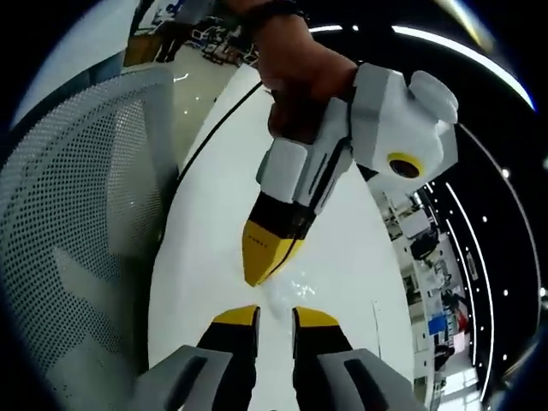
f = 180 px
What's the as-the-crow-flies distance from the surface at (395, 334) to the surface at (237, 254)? Around 70.5 centimetres
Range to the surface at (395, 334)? Around 48.2 centimetres
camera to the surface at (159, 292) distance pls Around 16.1 centimetres
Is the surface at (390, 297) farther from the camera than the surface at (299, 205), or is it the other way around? The surface at (390, 297)
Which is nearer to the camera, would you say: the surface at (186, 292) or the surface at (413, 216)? The surface at (186, 292)
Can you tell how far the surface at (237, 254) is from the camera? Around 25.3 centimetres
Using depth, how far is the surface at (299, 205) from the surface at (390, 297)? Around 74.0 centimetres
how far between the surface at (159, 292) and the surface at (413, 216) Around 269.7 centimetres
